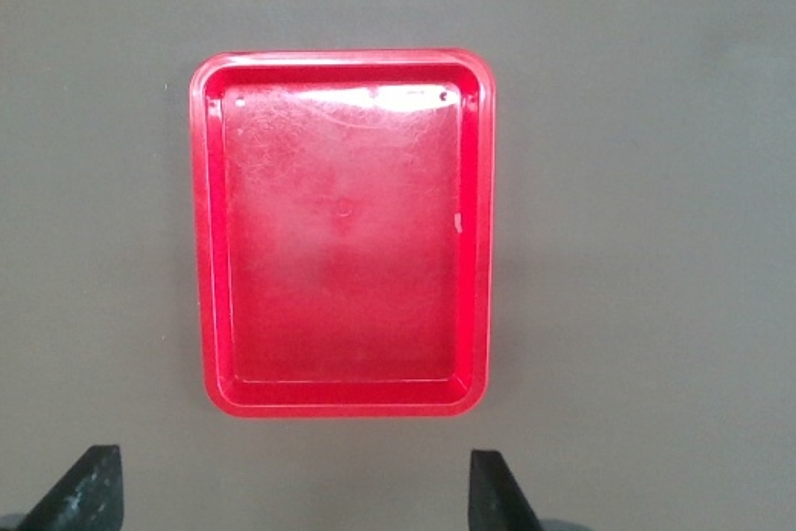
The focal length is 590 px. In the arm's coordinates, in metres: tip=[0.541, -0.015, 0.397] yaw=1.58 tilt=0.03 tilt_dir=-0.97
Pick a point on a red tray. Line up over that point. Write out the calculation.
Red tray: pixel (204, 230)
Spot straight below the gripper: (336, 254)
Gap right in the image ≈ -0.117 m
Gap up in the image ≈ 0.026 m
Image right, in the arm's axes = (cos(yaw), sin(yaw)) = (cos(1.58), sin(1.58)) = (-0.009, 1.000)
Image up, in the arm's axes = (-sin(yaw), cos(yaw)) = (-1.000, -0.009)
Move = gap right · image right + gap up · image up = -0.117 · (-0.009, 1.000) + 0.026 · (-1.000, -0.009) = (-0.025, -0.117) m
Target = tip + move = (0.541, -0.015) + (-0.025, -0.117) = (0.516, -0.132) m
Distance to move = √((-0.025)² + (-0.117)²) = 0.120 m
Already lined up (within 0.02 m)? 0.120 ≥ 0.02, so no
